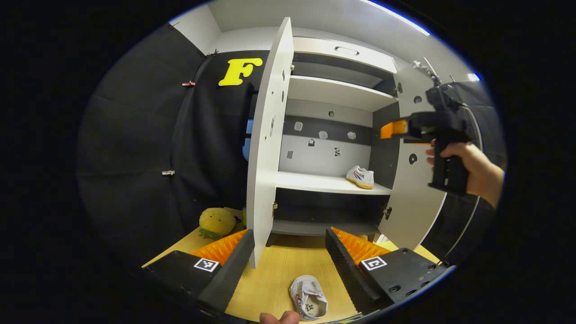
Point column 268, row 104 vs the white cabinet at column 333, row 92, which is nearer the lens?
point column 268, row 104
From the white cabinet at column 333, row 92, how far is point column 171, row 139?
about 99.6 centimetres
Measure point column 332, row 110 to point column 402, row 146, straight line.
about 41.7 centimetres
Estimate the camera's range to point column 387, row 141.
about 54.1 centimetres
